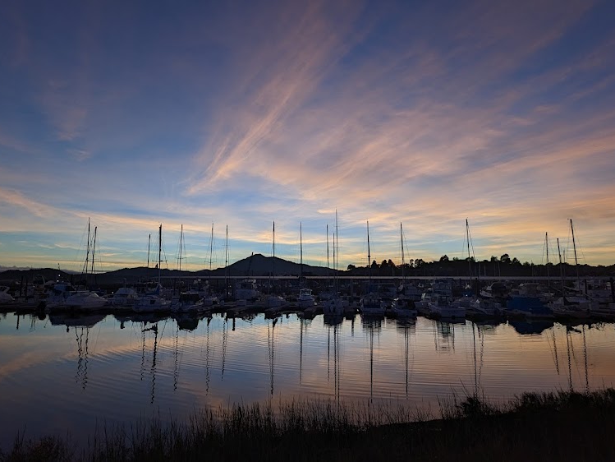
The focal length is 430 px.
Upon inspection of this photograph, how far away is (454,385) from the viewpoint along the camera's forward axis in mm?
21001

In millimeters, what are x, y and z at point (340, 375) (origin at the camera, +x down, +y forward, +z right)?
(7991, 23800, 1800)

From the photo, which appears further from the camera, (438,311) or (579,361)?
(438,311)

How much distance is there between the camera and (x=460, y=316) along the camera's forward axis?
5385 cm

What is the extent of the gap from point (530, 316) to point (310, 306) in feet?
96.7

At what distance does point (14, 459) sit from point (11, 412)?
854 cm

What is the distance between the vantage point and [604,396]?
52.1 ft

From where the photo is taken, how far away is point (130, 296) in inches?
2572

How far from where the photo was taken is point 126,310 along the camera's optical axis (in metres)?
58.4

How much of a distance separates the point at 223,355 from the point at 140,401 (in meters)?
11.8

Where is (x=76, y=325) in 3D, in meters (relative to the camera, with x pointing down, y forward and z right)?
(10.50, 46.94, -25.71)

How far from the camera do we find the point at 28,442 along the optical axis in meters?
12.4

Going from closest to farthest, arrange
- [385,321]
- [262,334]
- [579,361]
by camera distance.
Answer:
1. [579,361]
2. [262,334]
3. [385,321]

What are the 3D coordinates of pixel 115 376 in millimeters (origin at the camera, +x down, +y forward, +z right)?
(8062, 23475, -10680)

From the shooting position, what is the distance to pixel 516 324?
50105 mm

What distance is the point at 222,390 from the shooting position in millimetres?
20484

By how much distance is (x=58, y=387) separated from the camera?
68.5 ft

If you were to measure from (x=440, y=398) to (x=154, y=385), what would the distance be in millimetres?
13669

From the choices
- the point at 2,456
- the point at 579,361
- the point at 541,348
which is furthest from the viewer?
the point at 541,348

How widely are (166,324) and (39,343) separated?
1592 centimetres

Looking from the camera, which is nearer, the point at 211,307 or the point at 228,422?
the point at 228,422

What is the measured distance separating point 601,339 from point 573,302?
79.4ft

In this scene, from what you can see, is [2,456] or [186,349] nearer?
[2,456]
